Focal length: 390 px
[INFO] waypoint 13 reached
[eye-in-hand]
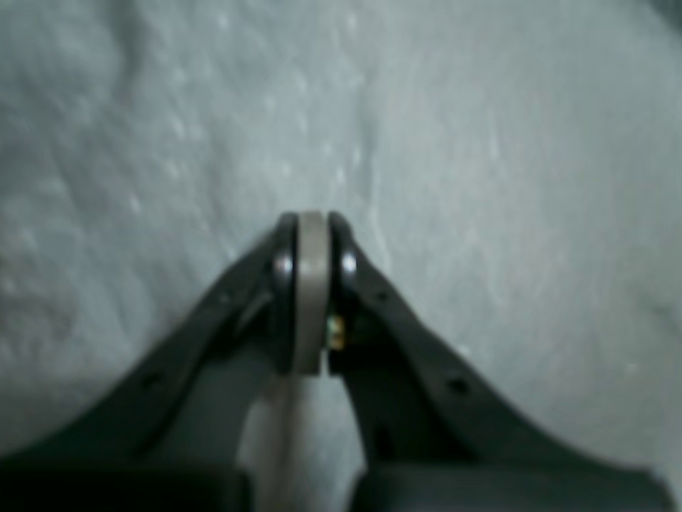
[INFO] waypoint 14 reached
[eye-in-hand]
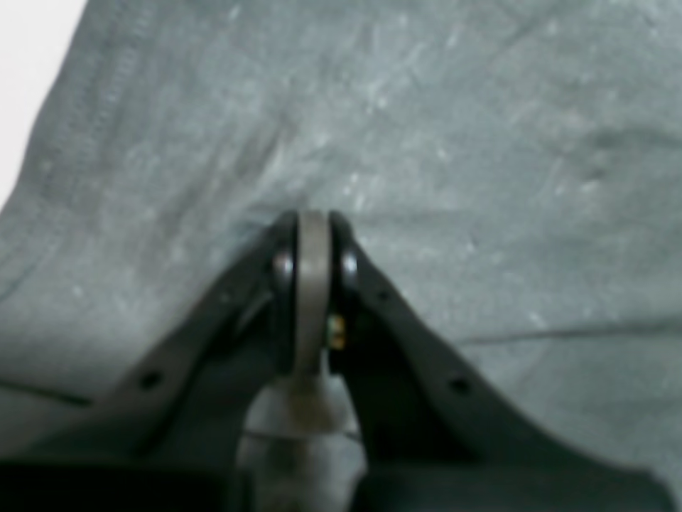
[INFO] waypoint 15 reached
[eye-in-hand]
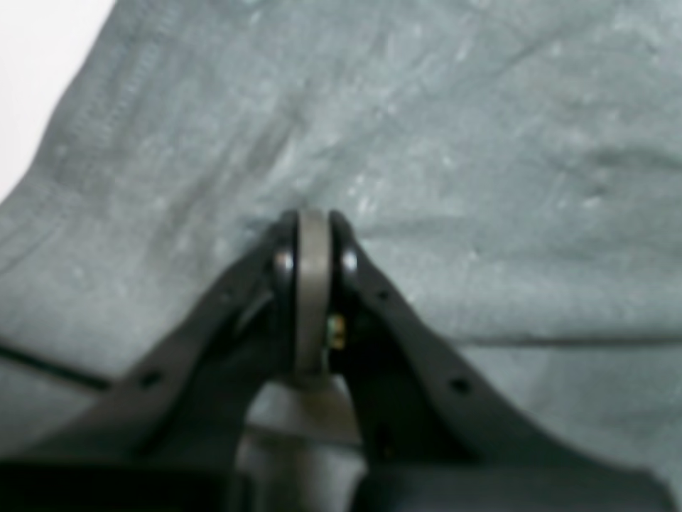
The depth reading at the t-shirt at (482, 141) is sixteen centimetres.
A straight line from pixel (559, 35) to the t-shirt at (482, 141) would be six centimetres long.
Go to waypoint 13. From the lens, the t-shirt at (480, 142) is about seventeen centimetres away.
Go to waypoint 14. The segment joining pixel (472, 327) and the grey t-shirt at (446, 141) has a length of seven centimetres.
